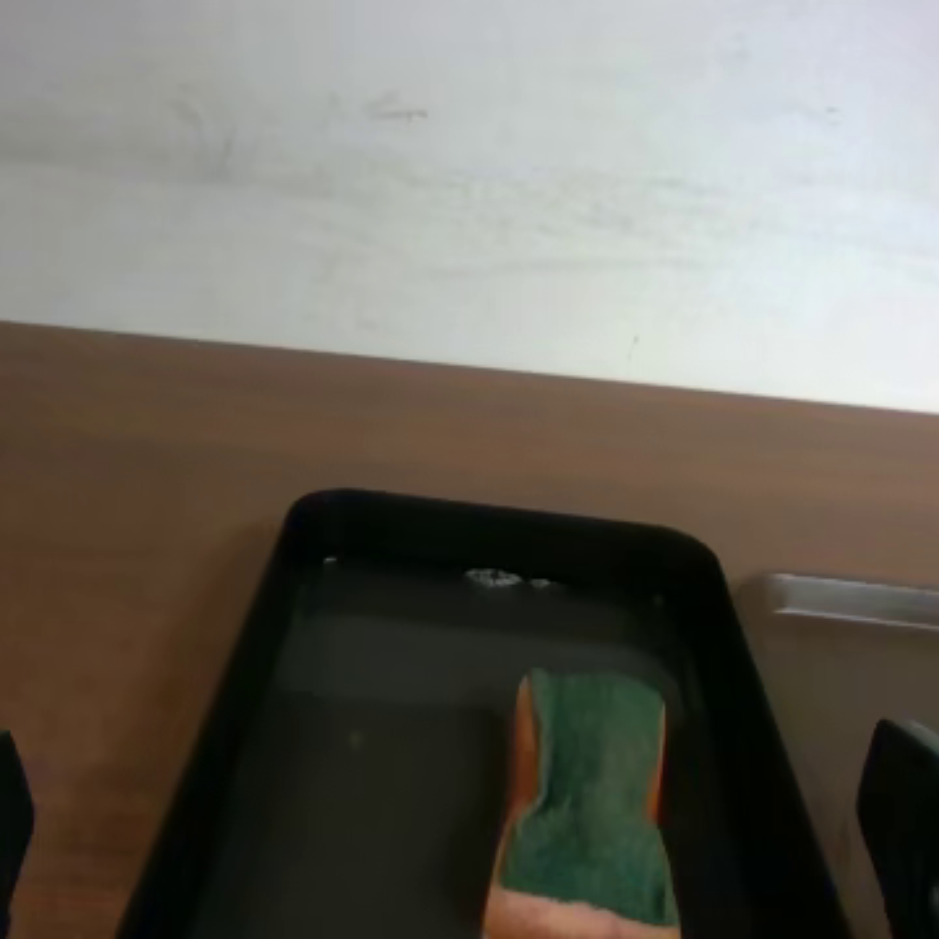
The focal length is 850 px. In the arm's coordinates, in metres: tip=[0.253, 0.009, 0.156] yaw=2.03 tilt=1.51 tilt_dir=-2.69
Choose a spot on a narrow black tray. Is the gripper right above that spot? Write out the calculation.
Narrow black tray: at (374, 731)
Spot straight below the gripper: below the picture
Offset right in the picture ≈ -0.010 m
Offset up in the picture ≈ 0.158 m
Picture right, in the arm's axes = (cos(yaw), sin(yaw)) = (cos(2.03), sin(2.03)) = (-0.443, 0.896)
Picture up, in the arm's axes = (-sin(yaw), cos(yaw)) = (-0.896, -0.443)
Move = offset right · picture right + offset up · picture up = -0.010 · (-0.443, 0.896) + 0.158 · (-0.896, -0.443) = (-0.137, -0.079) m
Target = tip + move = (0.253, 0.009) + (-0.137, -0.079) = (0.116, -0.070) m
Distance to move = √((-0.137)² + (-0.079)²) = 0.158 m
Lined up (within 0.02 m)? 0.158 ≥ 0.02, so no
